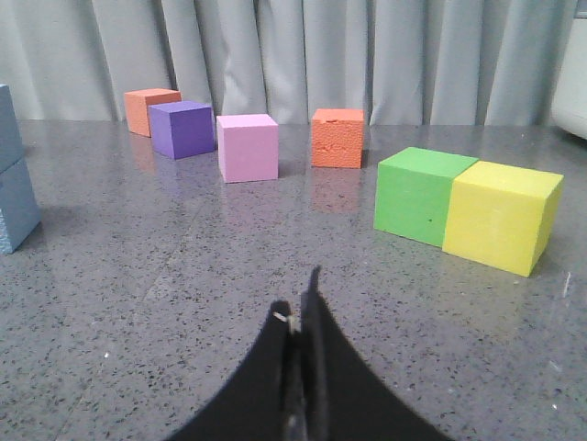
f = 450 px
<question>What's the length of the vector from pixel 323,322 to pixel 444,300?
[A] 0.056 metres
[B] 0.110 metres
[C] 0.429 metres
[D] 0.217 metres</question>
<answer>D</answer>
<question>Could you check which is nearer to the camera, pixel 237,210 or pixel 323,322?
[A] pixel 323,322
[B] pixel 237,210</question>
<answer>A</answer>
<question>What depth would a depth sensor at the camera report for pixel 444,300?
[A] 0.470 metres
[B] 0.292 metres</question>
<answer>B</answer>
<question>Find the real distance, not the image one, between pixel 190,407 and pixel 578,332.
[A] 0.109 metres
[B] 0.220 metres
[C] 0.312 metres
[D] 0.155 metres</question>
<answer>B</answer>
